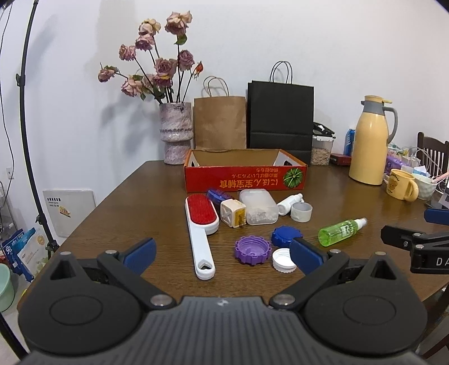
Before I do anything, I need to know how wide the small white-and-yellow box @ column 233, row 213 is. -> Probably around 5.0 centimetres.
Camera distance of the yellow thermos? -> The yellow thermos sits about 57.9 centimetres away.
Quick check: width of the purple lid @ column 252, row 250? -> Just about 5.5 centimetres.
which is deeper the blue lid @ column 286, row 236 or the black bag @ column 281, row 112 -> That's the black bag.
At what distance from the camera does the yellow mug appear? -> It's roughly 48.5 centimetres from the lens.
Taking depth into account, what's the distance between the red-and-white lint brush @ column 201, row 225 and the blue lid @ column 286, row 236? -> I'd say 14.8 centimetres.
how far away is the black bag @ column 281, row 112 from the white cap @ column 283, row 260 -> Straight line: 62.6 centimetres.
